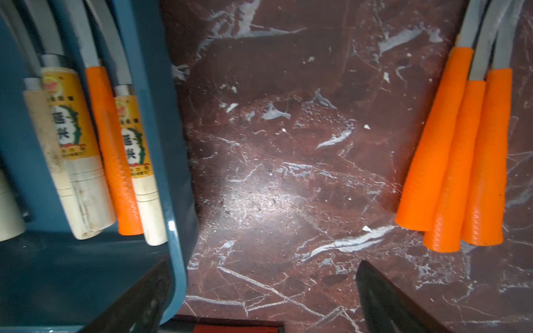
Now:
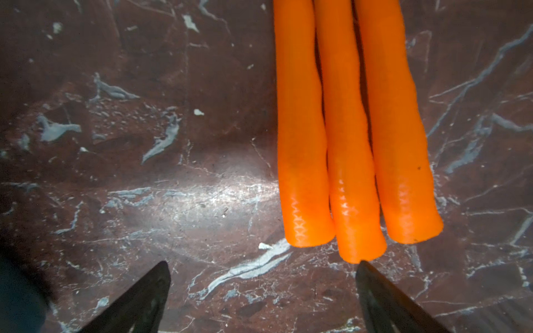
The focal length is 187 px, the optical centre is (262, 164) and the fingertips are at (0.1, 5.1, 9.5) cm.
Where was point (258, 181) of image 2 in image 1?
[384, 180]
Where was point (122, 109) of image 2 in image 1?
[322, 112]
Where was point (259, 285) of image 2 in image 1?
[349, 260]
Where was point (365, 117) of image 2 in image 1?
[473, 156]
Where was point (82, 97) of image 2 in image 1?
[302, 99]
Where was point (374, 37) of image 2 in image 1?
[492, 113]
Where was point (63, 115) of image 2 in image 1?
[284, 106]
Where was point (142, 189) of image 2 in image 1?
[306, 166]
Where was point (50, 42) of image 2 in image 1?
[302, 65]
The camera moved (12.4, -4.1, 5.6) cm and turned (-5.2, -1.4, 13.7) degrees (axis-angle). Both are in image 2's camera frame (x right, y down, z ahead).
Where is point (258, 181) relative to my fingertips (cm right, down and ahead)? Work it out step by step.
Same point in image 1: (384, 180)
Lens distortion: small
Corrected for the turn = (384, 180) rotated by (5.2, 1.4, -13.7) degrees = (389, 133)
Parallax in x = 389 - 258 = 131 px
Pixels from centre = 389 - 262 = 127 px
Depth = (focal length * move right - pixels from centre * move ahead) / parallax = (187 * 12.4 - 127 * 5.6) / 131 = (2318.8 - 711.2) / 131 = 1607.6 / 131 = 12.3 cm
Right of the camera = (x - centre x) * depth / focal length = (258 - 262) * 12.3 / 187 = -0.3 cm
Down from the camera = (y - centre y) * depth / focal length = (181 - 164) * 12.3 / 187 = 1.1 cm
From the fingertips = (right, down, depth) - fingertips = (-0.3, 1.1, 12.3) - (0.1, 5.1, 9.5) = (-0.4, -4.0, 2.8) cm
Between the fingers? no
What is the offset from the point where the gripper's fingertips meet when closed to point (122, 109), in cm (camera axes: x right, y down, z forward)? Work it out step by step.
Same point in image 1: (322, 112)
Lens distortion: small
Corrected for the turn = (322, 112) rotated by (5.2, 1.4, -13.7) degrees = (312, 79)
Parallax in x = 312 - 122 = 190 px
Pixels from centre = 312 - 262 = 50 px
Depth = (focal length * move right - pixels from centre * move ahead) / parallax = (187 * 12.4 - 50 * 5.6) / 190 = (2318.8 - 280) / 190 = 2038.8 / 190 = 10.7 cm
Right of the camera ~ -8.0 cm
Down from the camera ~ -2.9 cm
From the fingertips = (right, down, depth) - fingertips = (-8.0, -2.9, 10.7) - (0.1, 5.1, 9.5) = (-8.1, -8.0, 1.2) cm
Between the fingers? no
